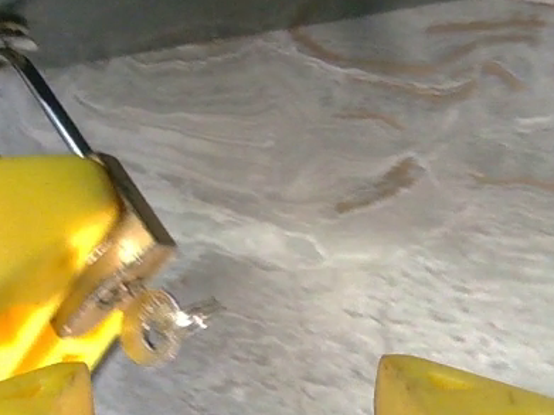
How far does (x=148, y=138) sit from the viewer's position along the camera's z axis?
18.3 cm

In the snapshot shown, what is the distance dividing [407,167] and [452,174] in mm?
10

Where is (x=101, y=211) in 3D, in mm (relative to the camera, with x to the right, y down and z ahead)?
(-33, 1, 101)

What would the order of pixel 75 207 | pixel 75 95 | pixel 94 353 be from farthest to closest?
pixel 75 95, pixel 94 353, pixel 75 207

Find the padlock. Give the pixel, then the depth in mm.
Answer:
(118,248), 104 mm

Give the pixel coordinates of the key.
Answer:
(153, 326)

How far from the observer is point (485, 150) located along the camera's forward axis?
0.111m

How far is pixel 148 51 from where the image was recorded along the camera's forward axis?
0.178 metres

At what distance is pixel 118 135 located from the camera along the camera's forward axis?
0.196 m

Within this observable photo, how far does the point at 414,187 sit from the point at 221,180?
0.061m

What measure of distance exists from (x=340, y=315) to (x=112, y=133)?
0.110m

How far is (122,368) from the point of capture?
209 mm

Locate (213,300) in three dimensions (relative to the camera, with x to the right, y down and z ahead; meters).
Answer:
(-0.019, 0.027, 0.164)

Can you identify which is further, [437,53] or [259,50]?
[259,50]

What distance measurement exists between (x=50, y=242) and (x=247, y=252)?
0.233 ft

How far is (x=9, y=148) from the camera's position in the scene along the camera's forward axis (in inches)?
10.24

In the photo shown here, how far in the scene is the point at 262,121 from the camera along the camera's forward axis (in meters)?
0.149

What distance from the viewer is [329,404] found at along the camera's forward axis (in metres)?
0.145

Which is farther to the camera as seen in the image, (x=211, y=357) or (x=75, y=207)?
(x=211, y=357)
